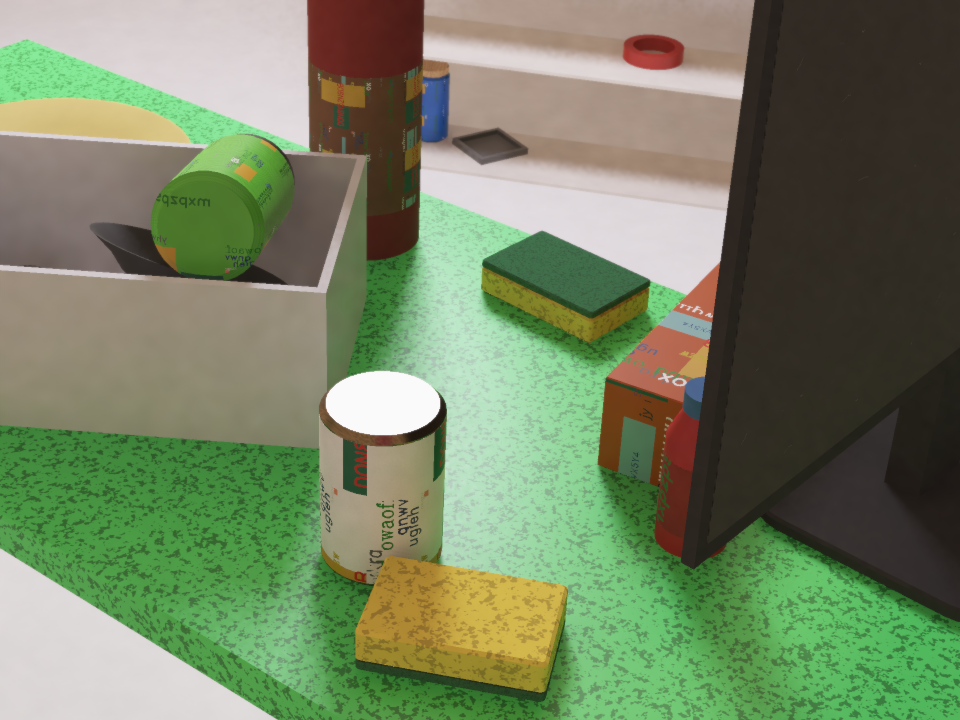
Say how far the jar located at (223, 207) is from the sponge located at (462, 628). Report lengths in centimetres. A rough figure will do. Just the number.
32
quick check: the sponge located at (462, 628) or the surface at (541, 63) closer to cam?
sponge located at (462, 628)
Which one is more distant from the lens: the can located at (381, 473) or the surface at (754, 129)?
can located at (381, 473)
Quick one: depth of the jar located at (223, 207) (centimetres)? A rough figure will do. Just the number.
108
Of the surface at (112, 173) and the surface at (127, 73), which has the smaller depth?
surface at (112, 173)
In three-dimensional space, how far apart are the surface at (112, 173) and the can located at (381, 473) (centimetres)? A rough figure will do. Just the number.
41
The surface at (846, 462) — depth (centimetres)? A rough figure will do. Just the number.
112
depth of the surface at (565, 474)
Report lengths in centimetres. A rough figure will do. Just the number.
111
